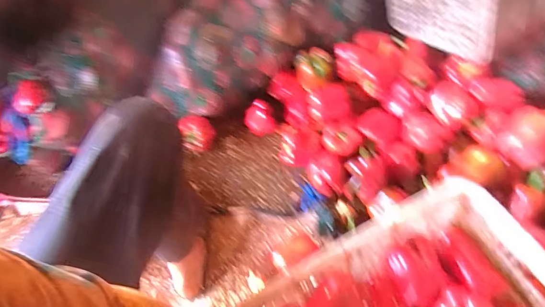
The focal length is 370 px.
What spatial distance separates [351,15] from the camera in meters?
1.207

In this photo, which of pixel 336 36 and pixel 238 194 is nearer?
pixel 238 194

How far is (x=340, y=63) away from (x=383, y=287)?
0.652 m

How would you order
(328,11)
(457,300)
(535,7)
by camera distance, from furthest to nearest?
(328,11) → (535,7) → (457,300)

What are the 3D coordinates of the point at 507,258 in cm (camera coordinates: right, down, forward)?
(33.9, 15.1, 53.8)

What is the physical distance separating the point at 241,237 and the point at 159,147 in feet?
1.368

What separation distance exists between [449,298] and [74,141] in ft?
2.811

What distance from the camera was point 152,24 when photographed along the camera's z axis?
3.572 ft

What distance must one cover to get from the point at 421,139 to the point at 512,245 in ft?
1.481

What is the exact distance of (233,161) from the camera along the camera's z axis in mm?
1007

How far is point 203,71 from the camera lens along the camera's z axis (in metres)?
0.970

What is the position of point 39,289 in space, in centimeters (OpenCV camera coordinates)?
(-16.6, 9.6, 26.5)

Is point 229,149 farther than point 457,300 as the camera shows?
Yes

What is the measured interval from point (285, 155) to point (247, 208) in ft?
0.602

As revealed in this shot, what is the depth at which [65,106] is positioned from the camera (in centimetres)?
89.7

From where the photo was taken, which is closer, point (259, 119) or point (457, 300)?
point (457, 300)

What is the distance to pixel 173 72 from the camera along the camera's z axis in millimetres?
949

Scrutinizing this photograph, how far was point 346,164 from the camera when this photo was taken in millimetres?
889

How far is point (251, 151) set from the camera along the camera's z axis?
1.020 meters

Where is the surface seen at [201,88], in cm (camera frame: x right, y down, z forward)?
(-18.6, -17.0, 97.5)

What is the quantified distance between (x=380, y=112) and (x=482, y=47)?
0.276 metres

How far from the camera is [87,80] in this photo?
894 mm

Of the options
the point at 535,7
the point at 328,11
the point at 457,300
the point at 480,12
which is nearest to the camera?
the point at 457,300
